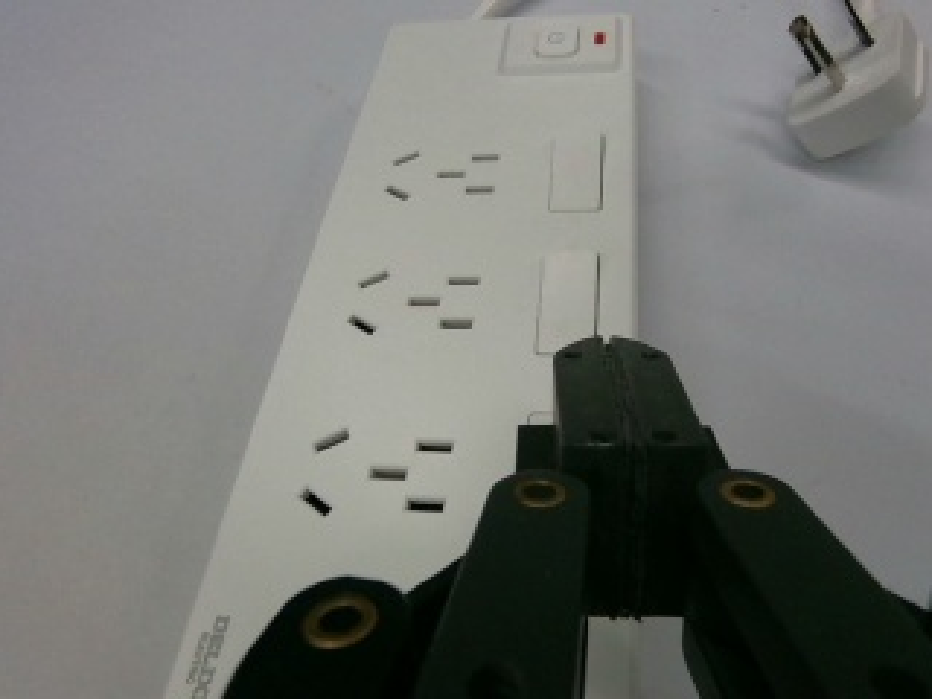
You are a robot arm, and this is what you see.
[request] Which side of the plug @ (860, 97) would you tap to send it toward the middle of the picture, right or left?
[reply] Right.
[request] Someone named the side of the plug that the switch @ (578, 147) is on and got it right. Which side did they name, right or left?
[reply] Left.
